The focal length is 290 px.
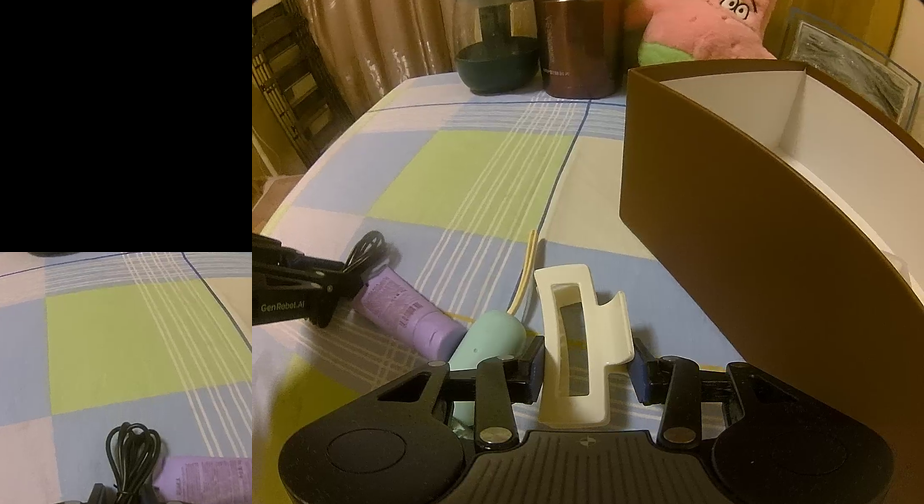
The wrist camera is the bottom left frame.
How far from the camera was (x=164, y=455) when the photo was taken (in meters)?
0.18

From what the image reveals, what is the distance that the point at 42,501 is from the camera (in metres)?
0.16

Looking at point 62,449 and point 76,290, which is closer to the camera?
point 62,449

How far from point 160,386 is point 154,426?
0.04 metres

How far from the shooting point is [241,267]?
0.34 metres

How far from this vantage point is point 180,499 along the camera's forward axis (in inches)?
5.92

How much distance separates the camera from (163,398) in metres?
0.21

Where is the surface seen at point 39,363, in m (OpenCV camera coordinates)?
(-0.070, -0.013, 0.232)

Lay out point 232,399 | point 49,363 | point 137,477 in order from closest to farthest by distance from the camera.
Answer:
point 137,477
point 232,399
point 49,363

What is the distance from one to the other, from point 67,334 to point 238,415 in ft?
0.52

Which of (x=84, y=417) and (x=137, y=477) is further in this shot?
(x=84, y=417)

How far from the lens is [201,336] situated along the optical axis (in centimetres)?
25.3

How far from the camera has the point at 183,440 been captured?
189 millimetres

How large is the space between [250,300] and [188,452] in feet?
0.65

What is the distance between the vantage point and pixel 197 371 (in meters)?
0.23

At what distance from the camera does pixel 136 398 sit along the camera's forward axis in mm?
210

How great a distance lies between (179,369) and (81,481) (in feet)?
0.38

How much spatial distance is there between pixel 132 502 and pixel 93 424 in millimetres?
74

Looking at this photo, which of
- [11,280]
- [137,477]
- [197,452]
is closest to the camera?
[137,477]

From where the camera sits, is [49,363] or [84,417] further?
[49,363]

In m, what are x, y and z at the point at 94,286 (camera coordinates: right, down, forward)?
(-0.034, -0.099, 0.302)

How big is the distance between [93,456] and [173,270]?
0.788 ft

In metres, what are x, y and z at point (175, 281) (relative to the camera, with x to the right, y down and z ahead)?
(0.054, -0.108, 0.309)
